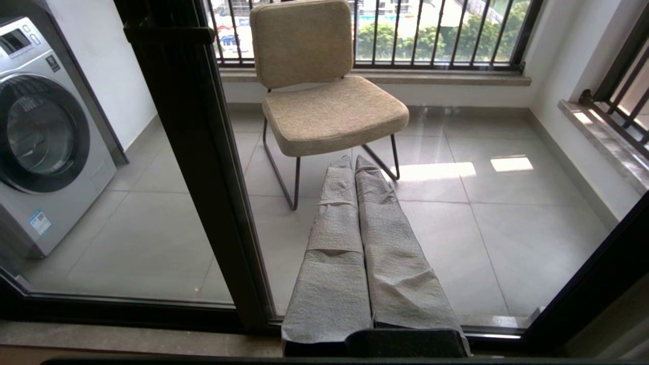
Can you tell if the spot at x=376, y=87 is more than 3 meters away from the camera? no
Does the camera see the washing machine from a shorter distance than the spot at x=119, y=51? yes
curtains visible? no
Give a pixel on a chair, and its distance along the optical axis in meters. x=325, y=101, 1.56 meters
